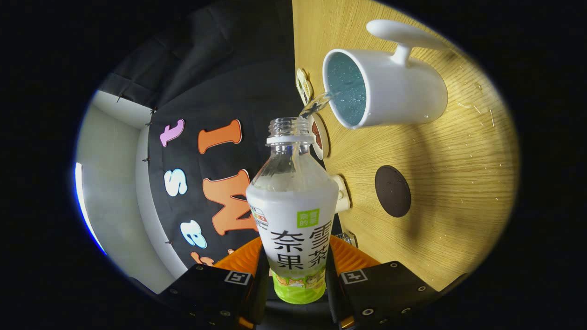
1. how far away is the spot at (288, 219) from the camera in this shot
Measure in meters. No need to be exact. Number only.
0.08
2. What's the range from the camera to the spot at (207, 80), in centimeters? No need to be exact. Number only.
93
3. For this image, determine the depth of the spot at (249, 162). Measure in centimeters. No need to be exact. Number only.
77
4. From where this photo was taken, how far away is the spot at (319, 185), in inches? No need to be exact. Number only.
3
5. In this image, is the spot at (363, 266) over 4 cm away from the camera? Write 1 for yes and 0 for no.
1
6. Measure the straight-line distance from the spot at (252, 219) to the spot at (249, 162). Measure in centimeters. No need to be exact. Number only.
34
